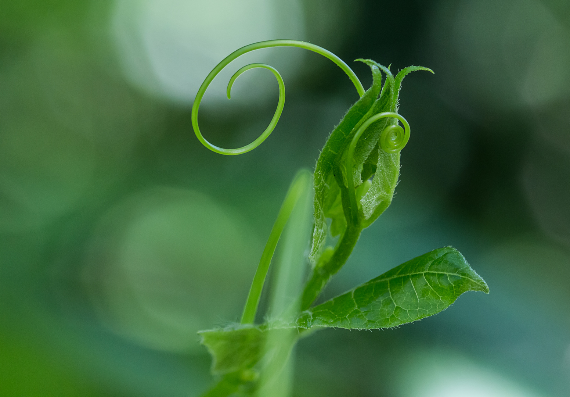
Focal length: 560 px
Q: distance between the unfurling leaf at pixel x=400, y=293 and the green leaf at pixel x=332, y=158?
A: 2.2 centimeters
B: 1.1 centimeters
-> A: 2.2 centimeters
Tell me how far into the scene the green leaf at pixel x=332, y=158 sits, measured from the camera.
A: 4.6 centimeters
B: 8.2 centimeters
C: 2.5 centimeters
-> B: 8.2 centimeters
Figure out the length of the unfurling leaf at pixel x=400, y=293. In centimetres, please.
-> 2.6 centimeters
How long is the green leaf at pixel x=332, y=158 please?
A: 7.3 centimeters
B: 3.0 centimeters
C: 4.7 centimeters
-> B: 3.0 centimeters
